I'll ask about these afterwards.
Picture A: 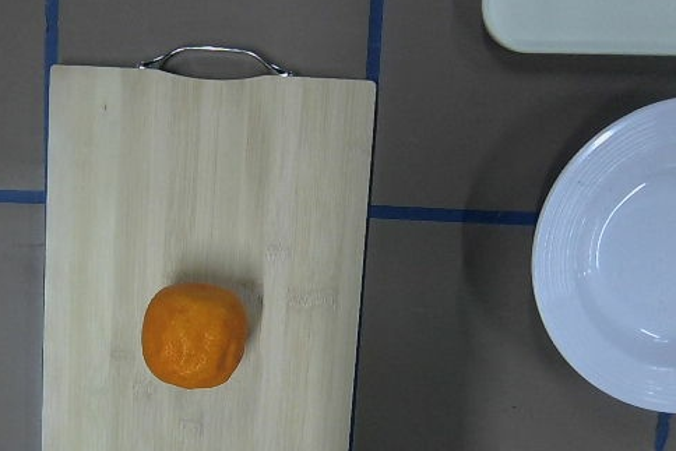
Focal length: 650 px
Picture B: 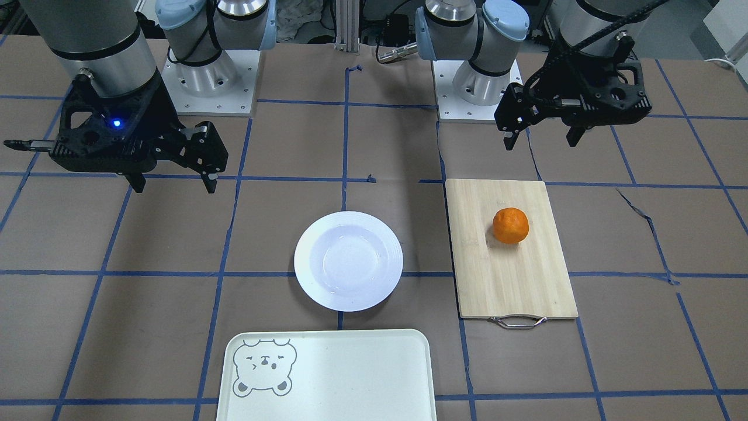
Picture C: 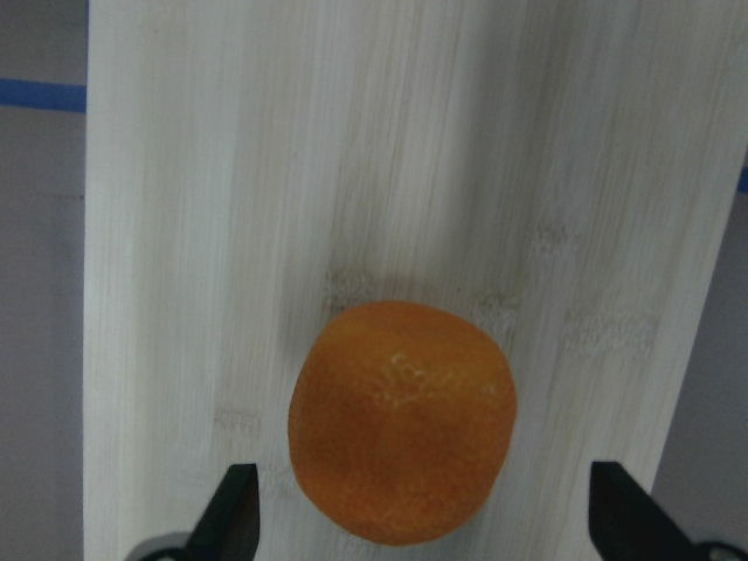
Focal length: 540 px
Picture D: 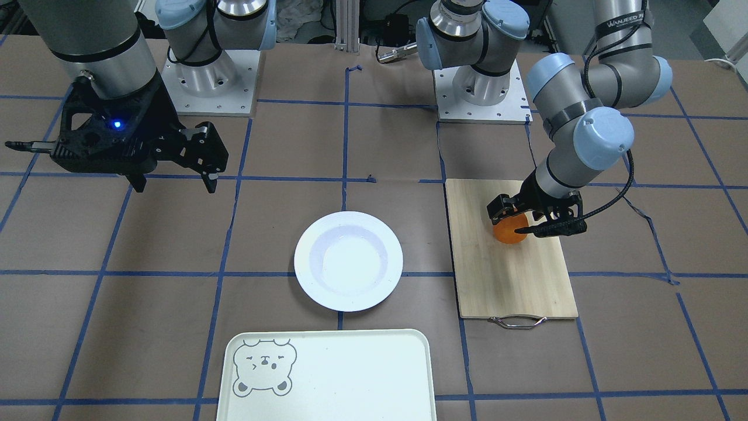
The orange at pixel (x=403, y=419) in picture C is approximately 6.4 cm in width.
